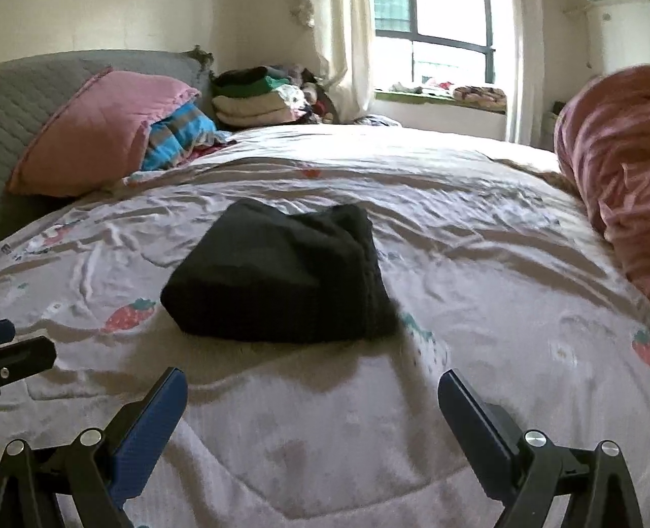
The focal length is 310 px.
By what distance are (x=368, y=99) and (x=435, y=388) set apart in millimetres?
2569

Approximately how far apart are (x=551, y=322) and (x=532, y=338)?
47 mm

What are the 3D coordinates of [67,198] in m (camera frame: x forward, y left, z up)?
(0.647, 0.727, 0.204)

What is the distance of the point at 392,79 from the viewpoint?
2686 millimetres

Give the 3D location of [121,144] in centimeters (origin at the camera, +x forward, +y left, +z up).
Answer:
(64.6, 52.6, 32.6)

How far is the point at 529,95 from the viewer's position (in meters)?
2.009

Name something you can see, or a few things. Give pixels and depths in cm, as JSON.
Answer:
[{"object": "strawberry-print sheet", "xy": [492, 283], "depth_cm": 32.1}, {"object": "black garment", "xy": [285, 277], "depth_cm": 25.2}, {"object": "pink pillow", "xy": [102, 130], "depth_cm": 62.2}]

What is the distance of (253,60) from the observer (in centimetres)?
232.5

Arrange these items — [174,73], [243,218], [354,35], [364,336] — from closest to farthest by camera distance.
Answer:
[364,336] < [243,218] < [174,73] < [354,35]

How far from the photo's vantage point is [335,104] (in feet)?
7.876

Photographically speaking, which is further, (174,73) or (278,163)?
(174,73)

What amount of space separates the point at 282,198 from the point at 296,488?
513 millimetres

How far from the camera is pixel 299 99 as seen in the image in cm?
179.0

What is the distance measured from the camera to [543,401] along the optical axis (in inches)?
6.78

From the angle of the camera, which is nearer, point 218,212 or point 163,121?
point 218,212

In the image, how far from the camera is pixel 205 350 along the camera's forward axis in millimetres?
240

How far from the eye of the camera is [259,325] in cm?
24.4

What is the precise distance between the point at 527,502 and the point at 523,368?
205 mm
